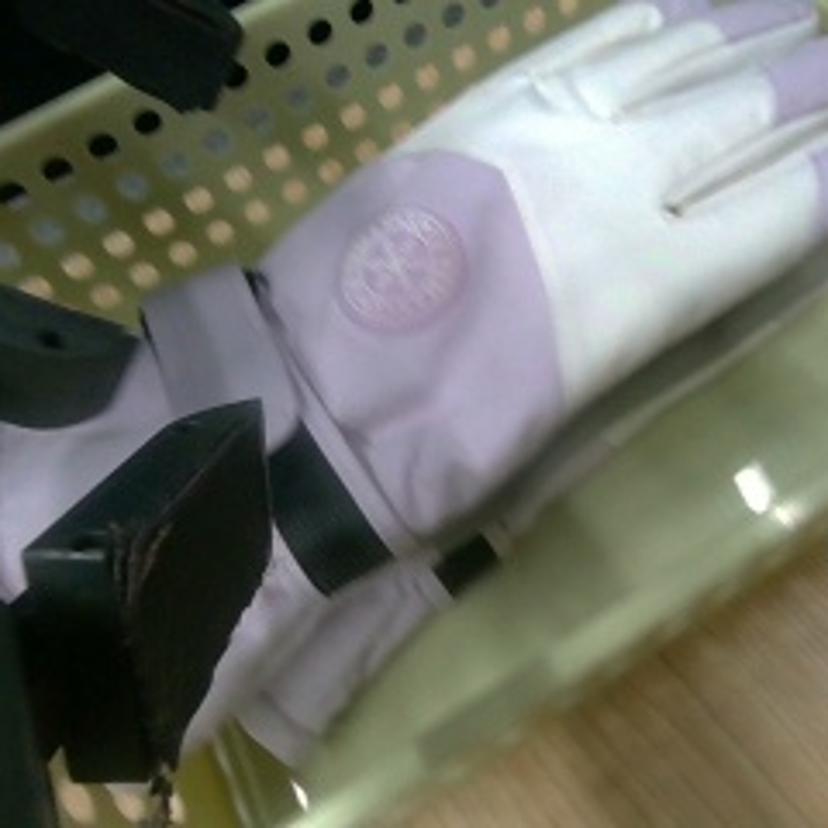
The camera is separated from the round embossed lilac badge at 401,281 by 16.9 centimetres.
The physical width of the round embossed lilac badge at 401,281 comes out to 2.8 centimetres.
